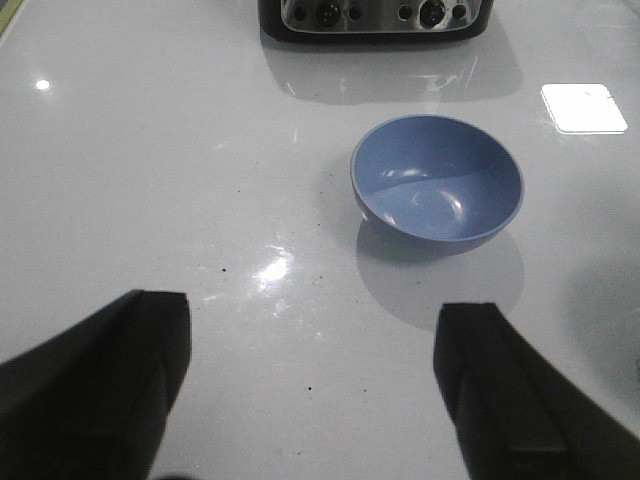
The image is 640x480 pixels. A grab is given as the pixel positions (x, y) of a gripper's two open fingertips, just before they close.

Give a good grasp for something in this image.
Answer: [[451, 196], [536, 198]]

